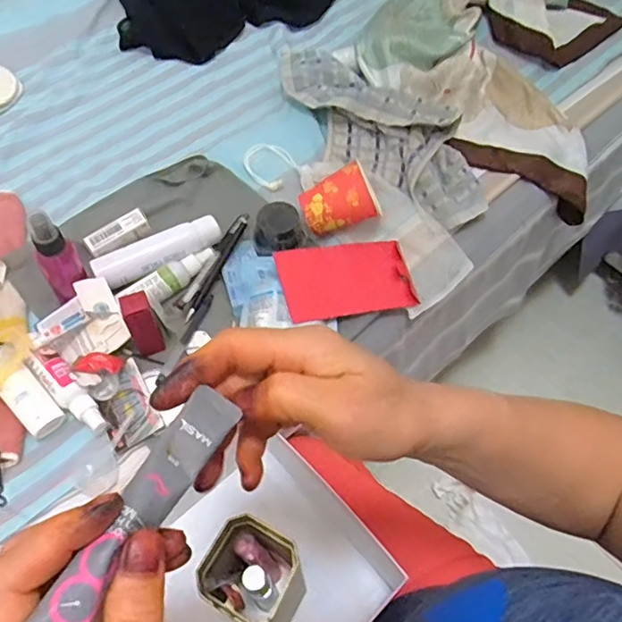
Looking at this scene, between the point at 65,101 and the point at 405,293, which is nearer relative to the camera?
the point at 405,293

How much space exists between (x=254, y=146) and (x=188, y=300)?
265 mm

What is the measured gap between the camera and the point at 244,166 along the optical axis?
0.717 metres

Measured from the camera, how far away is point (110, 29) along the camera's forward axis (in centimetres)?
85.1

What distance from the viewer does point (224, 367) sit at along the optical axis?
25.7 cm

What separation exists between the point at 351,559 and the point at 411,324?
0.272 metres

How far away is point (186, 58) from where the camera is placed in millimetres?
836

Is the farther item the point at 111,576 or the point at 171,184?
the point at 171,184

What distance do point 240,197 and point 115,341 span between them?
25.2 centimetres

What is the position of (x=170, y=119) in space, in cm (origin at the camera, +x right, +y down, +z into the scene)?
(-19.9, -27.1, 76.5)

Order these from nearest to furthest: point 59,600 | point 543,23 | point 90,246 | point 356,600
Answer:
point 59,600, point 356,600, point 90,246, point 543,23

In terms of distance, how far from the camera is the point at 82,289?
1.851 ft

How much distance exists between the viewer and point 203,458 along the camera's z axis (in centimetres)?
24.1

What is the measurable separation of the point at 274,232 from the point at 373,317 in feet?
0.481

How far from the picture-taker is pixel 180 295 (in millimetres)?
612

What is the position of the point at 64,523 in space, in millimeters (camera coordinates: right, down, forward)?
(-90, 78, 198)

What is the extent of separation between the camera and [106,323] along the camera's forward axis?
0.573 m

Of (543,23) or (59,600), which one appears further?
(543,23)

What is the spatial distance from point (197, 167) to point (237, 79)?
21.8cm

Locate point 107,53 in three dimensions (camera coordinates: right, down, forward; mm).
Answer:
(-310, -393, 824)

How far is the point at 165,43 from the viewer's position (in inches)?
33.02

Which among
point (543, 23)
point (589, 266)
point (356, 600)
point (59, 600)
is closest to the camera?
point (59, 600)

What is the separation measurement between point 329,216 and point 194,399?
0.417m
